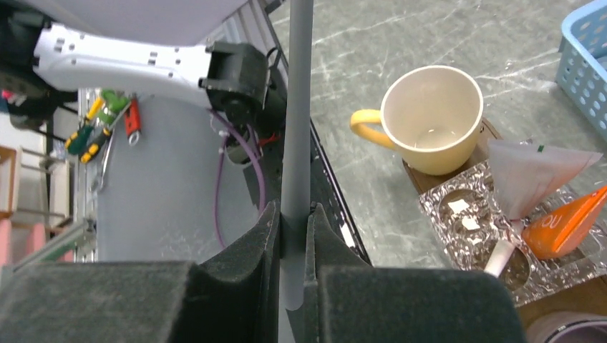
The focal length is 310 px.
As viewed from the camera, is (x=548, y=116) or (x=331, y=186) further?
(x=331, y=186)

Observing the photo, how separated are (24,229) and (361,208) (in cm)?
257.7

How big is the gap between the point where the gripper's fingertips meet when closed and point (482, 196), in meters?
0.17

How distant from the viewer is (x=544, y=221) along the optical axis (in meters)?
0.20

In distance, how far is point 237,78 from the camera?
36.4 centimetres

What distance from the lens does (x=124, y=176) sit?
2.119ft

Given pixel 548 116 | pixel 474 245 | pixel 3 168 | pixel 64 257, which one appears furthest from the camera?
pixel 3 168

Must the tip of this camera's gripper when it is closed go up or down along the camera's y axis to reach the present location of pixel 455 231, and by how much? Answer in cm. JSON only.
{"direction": "down", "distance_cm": 3.0}

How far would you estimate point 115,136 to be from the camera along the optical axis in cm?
70.7

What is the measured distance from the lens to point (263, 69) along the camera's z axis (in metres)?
0.39

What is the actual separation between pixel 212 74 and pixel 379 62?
233 mm

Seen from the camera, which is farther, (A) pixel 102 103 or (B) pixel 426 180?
(A) pixel 102 103

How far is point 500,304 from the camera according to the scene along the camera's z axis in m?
0.03

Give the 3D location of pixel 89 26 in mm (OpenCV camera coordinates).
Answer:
(-408, -267, 572)

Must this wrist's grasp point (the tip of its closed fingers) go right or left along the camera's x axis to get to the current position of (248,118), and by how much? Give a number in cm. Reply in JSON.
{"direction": "left", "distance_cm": 7.4}

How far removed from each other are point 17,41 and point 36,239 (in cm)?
237.3

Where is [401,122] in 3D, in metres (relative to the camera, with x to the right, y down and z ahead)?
(0.092, -0.047, 0.308)

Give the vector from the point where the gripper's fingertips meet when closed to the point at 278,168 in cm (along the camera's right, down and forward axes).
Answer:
(-4.0, -2.0, 31.3)

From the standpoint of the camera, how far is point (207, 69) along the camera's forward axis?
364 mm

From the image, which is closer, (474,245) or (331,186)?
(474,245)

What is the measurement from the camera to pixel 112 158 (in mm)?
689

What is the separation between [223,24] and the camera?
2.118 ft

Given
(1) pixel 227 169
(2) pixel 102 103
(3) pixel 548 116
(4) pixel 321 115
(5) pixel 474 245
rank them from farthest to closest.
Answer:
(2) pixel 102 103 > (1) pixel 227 169 > (4) pixel 321 115 > (3) pixel 548 116 > (5) pixel 474 245

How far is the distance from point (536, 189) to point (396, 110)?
134mm

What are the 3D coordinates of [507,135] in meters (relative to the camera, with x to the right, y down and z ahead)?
(0.221, -0.039, 0.343)

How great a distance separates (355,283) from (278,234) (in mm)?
80

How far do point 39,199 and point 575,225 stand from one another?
301.3cm
